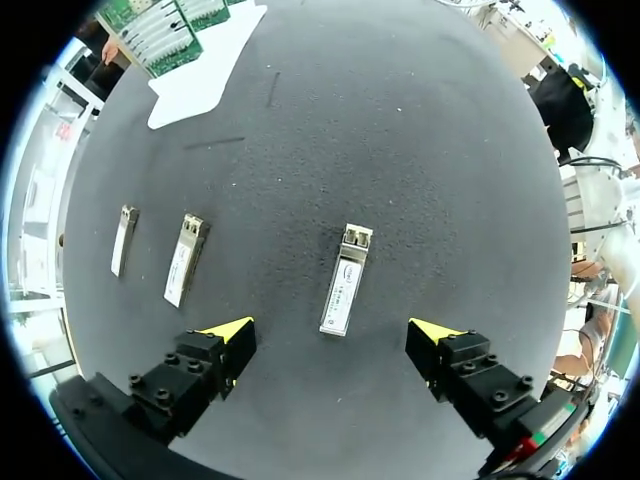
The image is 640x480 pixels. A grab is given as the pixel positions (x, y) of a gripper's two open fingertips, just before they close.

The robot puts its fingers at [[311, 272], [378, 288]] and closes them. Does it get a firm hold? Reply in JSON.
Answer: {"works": true}

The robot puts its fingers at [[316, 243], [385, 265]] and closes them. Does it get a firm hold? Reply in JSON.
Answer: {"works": true}

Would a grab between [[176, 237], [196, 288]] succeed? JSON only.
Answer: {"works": false, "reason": "slips"}

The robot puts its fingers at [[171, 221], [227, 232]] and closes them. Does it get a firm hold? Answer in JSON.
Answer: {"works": true}

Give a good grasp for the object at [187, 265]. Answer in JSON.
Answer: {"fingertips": [[167, 250], [206, 274]]}

